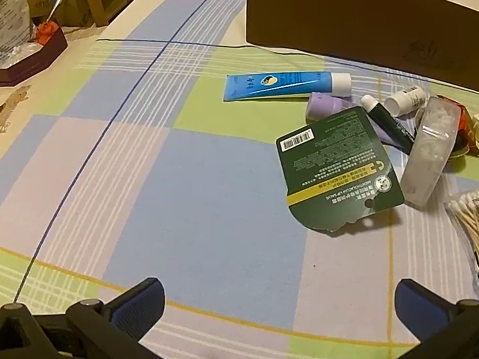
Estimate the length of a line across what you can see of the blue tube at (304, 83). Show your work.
Actual span ≈ 13.8 cm
Endpoints: (224, 87), (350, 82)
Span in pixels = √((350 − 224)² + (87 − 82)²) = 126 px
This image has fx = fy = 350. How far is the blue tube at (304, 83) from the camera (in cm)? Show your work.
Distance = focal length × actual span / span in pixels = 350 × 13.8 / 126 = 38.3 cm
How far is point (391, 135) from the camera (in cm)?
33.4
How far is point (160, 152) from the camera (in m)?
0.317
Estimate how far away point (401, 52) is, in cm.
41.0
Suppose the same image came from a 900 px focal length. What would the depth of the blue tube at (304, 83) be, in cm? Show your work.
Distance = focal length × actual span / span in pixels = 900 × 13.8 / 126 = 98.6 cm
